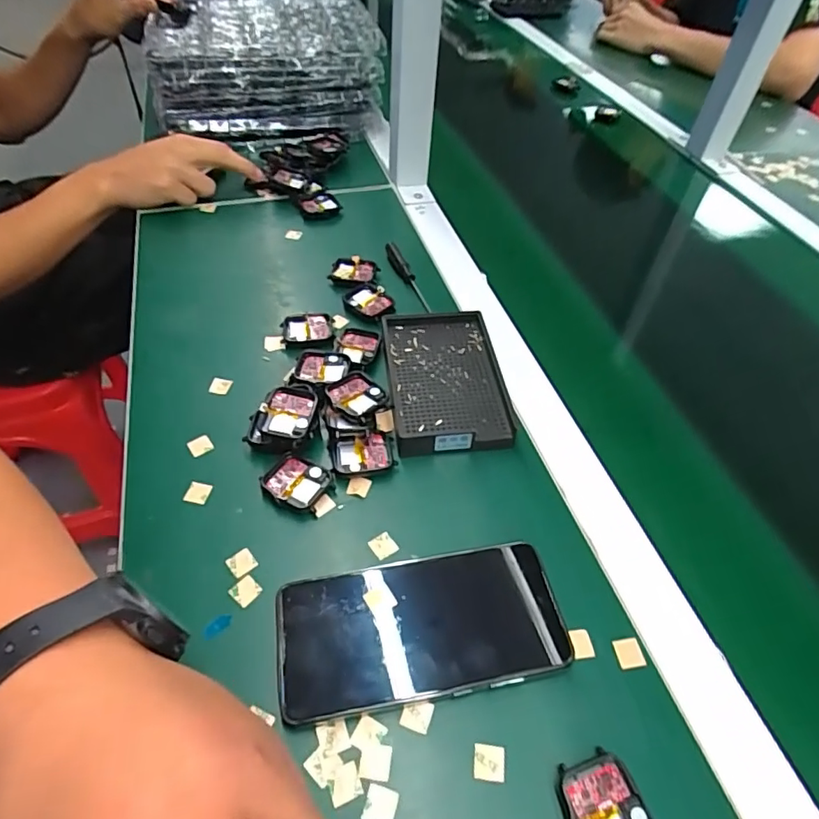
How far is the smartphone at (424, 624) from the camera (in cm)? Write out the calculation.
Edges: (276, 657), (555, 601)
Physical size parallel to the image plane ≈ 16.8 cm
Apparent size = √((555 − 276)² + (657 − 601)²) = 285 px
Focal length ≈ 540 px
Distance from the camera = focal length × physical size / apparent size = 540 × 16.8 / 285 = 31.8 cm
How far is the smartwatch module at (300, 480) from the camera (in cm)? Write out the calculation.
Edges: (312, 463), (277, 505)
Physical size parallel to the image plane ≈ 3.9 cm
Apparent size = √((312 − 277)² + (505 − 463)²) = 55 px
Distance from the camera = focal length × physical size / apparent size = 540 × 3.9 / 55 = 38.3 cm
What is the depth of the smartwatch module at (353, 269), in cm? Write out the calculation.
Edges: (330, 270), (379, 270)
Physical size parallel to the image plane ≈ 4.9 cm
Apparent size = 379 − 330 = 49 px
Distance from the camera = focal length × physical size / apparent size = 540 × 4.9 / 49 = 54.0 cm
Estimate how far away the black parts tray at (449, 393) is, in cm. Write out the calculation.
Edges: (446, 313), (446, 452)
Physical size parallel to the image plane ≈ 11.5 cm
Apparent size = 452 − 313 = 139 px
Distance from the camera = focal length × physical size / apparent size = 540 × 11.5 / 139 = 44.7 cm
